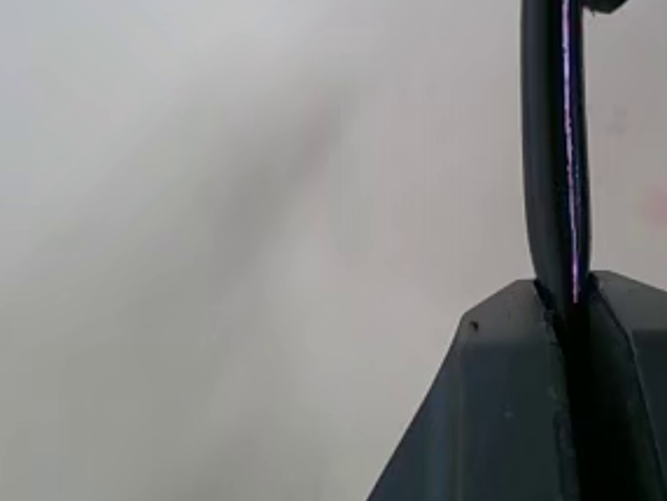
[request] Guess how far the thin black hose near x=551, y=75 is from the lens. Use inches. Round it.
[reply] Around 4 inches.
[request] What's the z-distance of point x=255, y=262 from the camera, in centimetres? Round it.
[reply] Around 17 centimetres.
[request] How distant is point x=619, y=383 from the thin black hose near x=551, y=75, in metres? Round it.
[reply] Around 0.04 metres.
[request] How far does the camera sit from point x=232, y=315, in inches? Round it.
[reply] Around 6 inches.
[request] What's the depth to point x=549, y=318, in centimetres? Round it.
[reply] Around 9 centimetres.
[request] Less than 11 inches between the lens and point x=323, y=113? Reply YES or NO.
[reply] YES.
